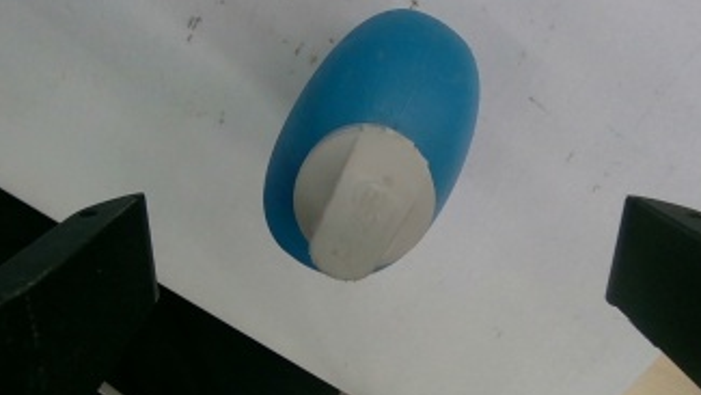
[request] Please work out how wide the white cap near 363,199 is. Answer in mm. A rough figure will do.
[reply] 31 mm
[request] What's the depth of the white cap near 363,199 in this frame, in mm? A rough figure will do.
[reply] 99 mm
